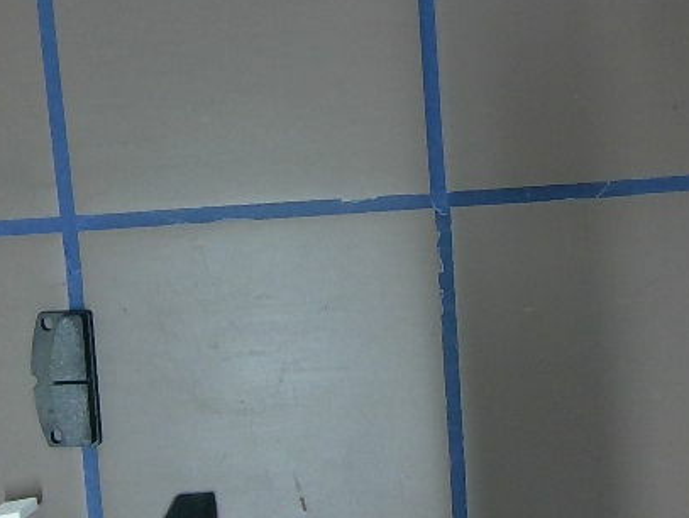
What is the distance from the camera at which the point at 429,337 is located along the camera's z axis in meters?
0.52

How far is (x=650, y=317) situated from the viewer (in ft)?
1.66

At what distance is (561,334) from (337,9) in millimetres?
254

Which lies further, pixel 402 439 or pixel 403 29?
pixel 402 439

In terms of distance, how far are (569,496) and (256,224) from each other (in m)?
0.28

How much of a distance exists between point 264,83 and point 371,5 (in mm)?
84

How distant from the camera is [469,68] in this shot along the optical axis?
1.610ft

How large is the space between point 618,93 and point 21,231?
397 millimetres

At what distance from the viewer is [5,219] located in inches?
21.10

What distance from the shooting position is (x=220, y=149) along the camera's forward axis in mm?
515

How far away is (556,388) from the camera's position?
52.1 centimetres

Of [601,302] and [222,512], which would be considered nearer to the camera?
[601,302]

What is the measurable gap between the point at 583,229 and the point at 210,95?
0.832 feet

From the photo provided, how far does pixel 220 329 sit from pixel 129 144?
134mm

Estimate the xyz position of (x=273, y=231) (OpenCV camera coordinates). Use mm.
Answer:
(-46, -18, 520)

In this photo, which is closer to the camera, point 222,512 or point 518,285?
point 518,285

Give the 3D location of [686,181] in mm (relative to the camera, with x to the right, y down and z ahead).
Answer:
(216, -49, 487)

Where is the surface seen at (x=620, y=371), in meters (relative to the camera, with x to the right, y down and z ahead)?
(0.181, 0.074, 0.514)

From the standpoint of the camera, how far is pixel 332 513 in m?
0.55

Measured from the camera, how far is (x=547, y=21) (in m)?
0.48

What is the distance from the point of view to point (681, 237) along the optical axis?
1.616 feet
